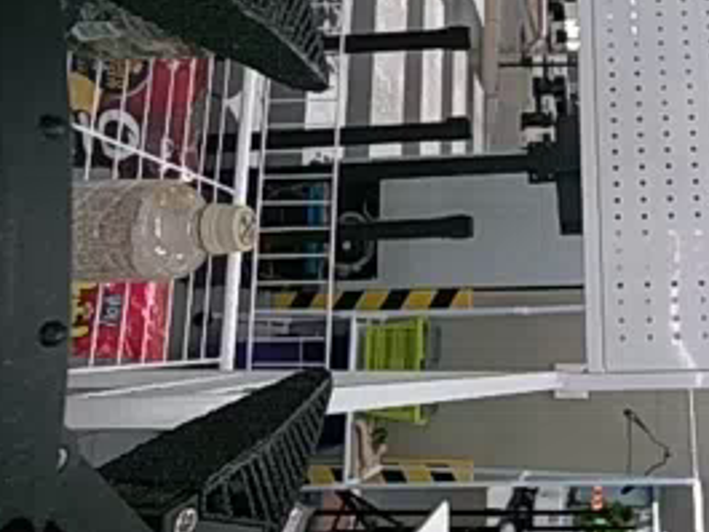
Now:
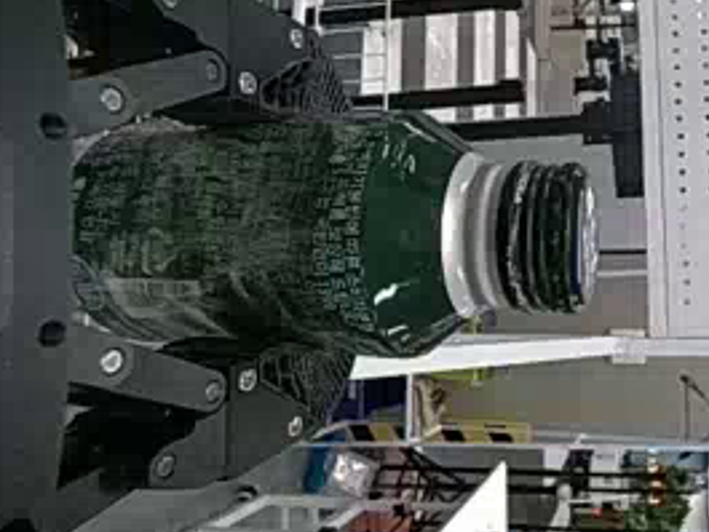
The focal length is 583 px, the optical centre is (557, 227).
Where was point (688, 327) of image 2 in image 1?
[624, 361]
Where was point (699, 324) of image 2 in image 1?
[634, 358]
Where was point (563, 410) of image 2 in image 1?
[507, 447]
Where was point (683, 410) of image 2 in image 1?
[626, 444]
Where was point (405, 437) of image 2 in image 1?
[343, 479]
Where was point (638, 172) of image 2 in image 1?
[578, 210]
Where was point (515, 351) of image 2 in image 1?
[458, 387]
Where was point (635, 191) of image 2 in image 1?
[577, 228]
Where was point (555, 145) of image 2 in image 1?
[501, 183]
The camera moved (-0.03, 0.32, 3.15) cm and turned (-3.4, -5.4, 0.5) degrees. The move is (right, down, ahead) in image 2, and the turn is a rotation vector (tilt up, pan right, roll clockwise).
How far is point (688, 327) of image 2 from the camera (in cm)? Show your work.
Match in image 1: (624, 361)
Lens distortion: small
Without the rotation = (624, 361) rotated by (3.4, 5.4, -0.5) degrees = (680, 326)
Shift in x = 680 - 688 = -8 px, too small to triangulate
Estimated depth ≈ 48.3 cm
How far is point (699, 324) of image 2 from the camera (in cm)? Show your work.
Match in image 1: (634, 358)
Lens distortion: small
Without the rotation = (634, 358) rotated by (3.4, 5.4, -0.5) degrees = (691, 323)
Shift in x = 691 - 699 = -8 px, too small to triangulate
Estimated depth ≈ 48.2 cm
